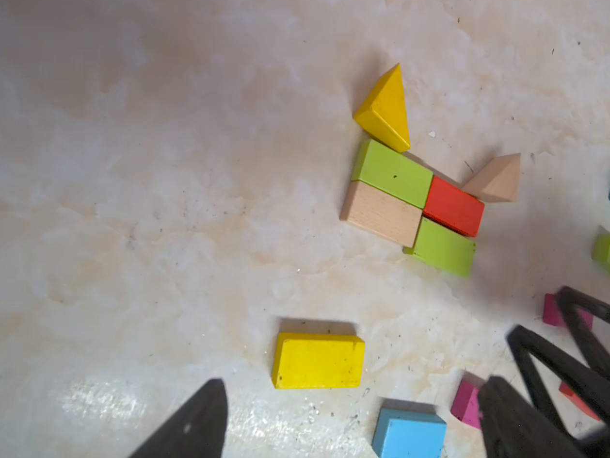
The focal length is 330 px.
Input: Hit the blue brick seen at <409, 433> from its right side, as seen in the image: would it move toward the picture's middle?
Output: yes
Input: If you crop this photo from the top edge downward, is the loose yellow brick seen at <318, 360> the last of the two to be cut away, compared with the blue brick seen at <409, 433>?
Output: no
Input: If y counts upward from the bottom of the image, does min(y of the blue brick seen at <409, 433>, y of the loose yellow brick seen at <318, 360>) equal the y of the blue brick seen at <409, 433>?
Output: yes
